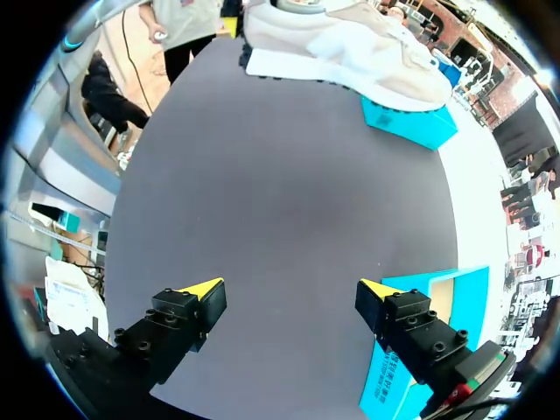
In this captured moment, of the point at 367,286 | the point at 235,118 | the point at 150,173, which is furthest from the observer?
the point at 235,118

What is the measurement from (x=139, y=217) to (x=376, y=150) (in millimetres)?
600

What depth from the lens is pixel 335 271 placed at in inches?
13.23

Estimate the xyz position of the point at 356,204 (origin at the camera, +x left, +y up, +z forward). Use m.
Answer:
(-0.138, 0.023, 0.379)

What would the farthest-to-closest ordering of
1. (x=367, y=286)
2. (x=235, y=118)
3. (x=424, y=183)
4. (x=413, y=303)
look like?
(x=424, y=183) → (x=235, y=118) → (x=367, y=286) → (x=413, y=303)

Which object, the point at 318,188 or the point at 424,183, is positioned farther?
the point at 424,183

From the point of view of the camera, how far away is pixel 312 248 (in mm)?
342

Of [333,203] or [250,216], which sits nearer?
[250,216]

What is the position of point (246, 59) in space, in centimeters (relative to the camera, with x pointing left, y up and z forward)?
(5.2, 17.7, 14.9)

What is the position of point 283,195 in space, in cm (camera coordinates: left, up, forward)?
(1.8, 3.9, 36.1)

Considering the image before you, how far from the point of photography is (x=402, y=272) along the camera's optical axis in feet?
1.162

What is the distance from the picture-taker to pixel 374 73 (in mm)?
139

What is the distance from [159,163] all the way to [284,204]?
0.317 metres

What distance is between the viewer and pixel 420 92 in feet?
0.459

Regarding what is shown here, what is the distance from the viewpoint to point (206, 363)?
250mm

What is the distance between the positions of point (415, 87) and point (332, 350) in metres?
0.450

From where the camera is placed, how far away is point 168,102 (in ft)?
1.287

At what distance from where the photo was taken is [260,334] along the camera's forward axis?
0.938 ft

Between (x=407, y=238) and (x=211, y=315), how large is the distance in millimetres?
433

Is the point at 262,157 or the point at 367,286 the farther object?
the point at 262,157

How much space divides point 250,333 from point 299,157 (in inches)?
14.63

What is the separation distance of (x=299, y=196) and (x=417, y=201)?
325 millimetres

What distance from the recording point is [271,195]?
0.358 metres
